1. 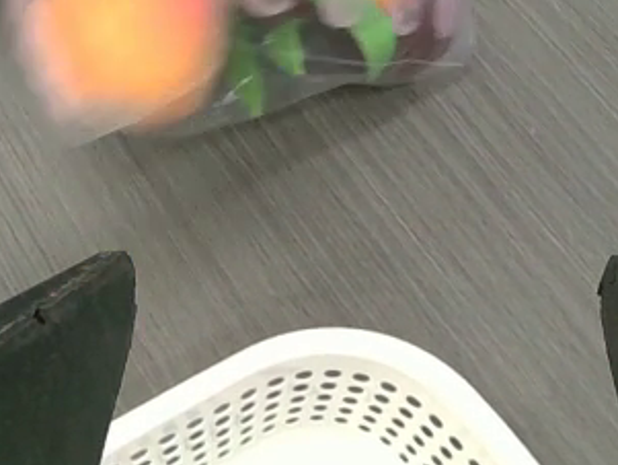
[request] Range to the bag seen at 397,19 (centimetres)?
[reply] roughly 40.1cm
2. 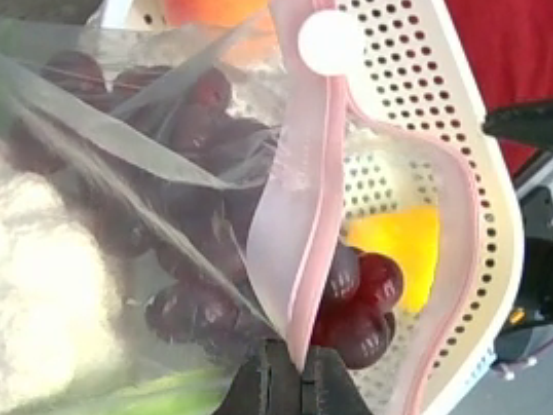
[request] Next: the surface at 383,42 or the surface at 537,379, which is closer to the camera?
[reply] the surface at 383,42
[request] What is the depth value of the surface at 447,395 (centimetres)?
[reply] roughly 55.7cm
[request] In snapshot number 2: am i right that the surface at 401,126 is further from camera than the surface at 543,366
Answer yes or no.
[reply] no
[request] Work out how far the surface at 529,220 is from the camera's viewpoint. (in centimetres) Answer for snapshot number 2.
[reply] roughly 72.8cm
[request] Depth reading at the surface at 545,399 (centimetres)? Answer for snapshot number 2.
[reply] roughly 79.3cm
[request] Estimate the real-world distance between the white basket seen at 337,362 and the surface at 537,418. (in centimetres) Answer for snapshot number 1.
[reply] roughly 13.3cm
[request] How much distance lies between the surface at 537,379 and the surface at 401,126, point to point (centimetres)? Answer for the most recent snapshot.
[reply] roughly 34.8cm
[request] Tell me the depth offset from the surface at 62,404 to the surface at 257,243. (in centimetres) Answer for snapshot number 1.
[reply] roughly 30.7cm
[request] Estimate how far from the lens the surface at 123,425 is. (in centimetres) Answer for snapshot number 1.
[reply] roughly 30.4cm
